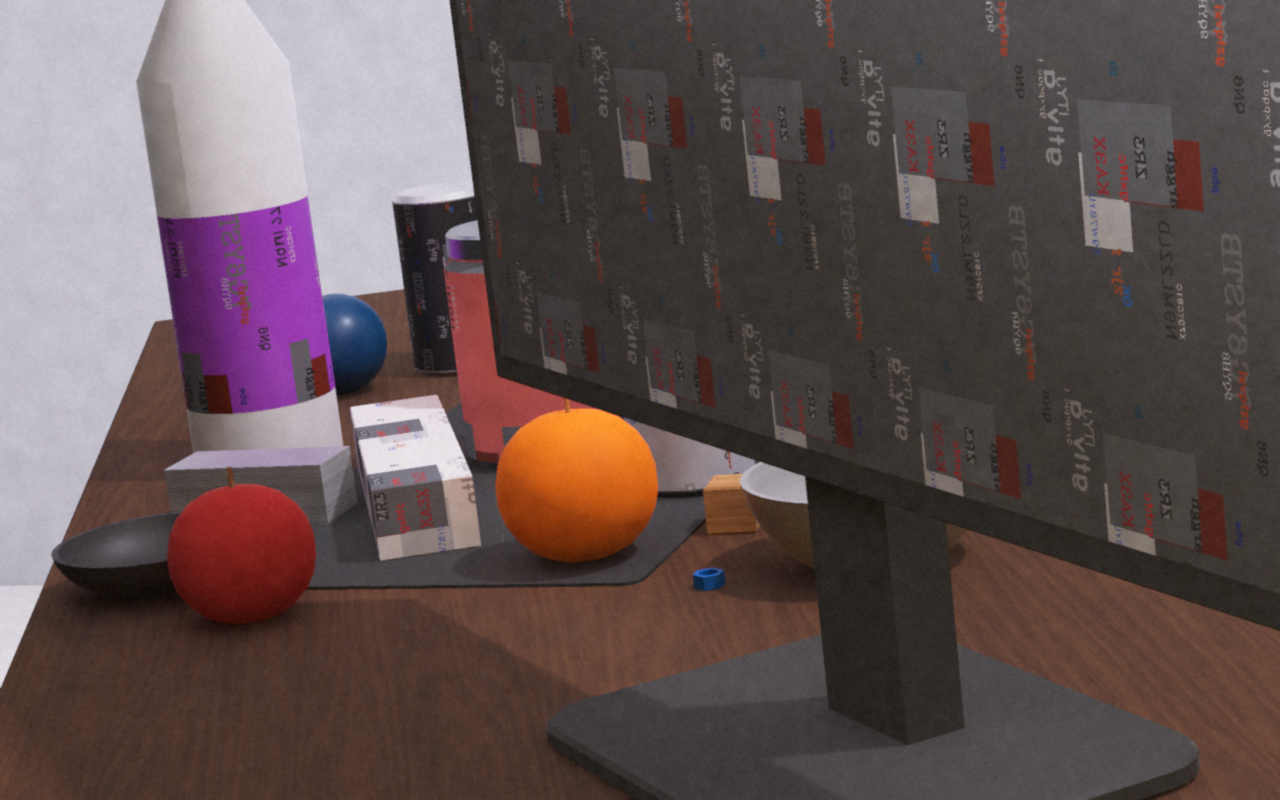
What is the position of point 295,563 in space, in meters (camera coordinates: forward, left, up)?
(1.222, 0.159, -0.076)

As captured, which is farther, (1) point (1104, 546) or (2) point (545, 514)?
(2) point (545, 514)

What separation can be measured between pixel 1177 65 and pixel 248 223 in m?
0.856

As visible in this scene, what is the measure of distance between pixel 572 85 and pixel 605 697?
0.248 metres

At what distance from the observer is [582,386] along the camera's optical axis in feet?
3.691

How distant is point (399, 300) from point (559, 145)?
990mm

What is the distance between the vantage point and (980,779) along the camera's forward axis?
0.916 meters

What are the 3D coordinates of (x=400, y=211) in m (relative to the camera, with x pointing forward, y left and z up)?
(1.741, 0.158, 0.124)

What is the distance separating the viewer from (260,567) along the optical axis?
1.211 metres

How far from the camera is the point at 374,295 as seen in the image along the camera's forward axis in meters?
2.110

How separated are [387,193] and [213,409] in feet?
10.122

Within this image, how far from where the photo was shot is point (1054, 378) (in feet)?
2.657

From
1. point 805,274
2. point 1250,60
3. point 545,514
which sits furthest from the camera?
point 545,514

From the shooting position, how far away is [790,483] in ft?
4.122

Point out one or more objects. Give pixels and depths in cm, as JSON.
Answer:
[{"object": "cube", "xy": [727, 507], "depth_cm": 129.4}, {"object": "box", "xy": [414, 478], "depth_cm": 131.9}]

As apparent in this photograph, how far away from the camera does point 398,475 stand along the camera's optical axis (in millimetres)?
1329

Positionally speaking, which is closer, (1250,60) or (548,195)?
(1250,60)

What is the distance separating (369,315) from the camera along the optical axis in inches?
67.71
